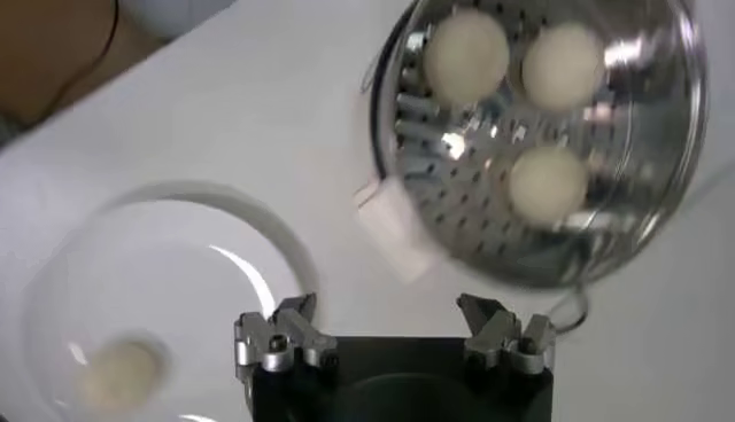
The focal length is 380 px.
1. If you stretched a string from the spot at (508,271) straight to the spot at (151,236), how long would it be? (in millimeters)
401 mm
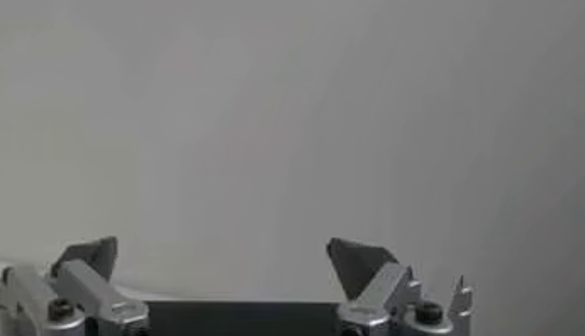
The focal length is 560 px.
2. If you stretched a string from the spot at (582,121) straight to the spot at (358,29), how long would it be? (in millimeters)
194 mm
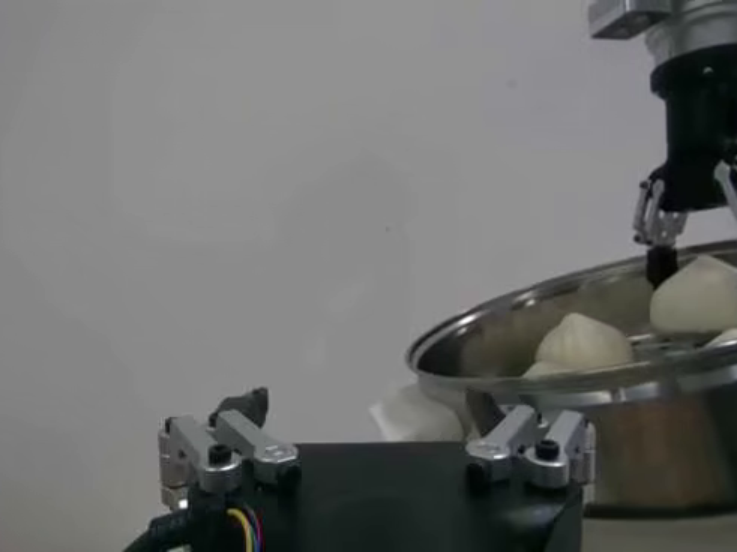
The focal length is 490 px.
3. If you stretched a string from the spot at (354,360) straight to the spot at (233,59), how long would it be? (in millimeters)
425 mm
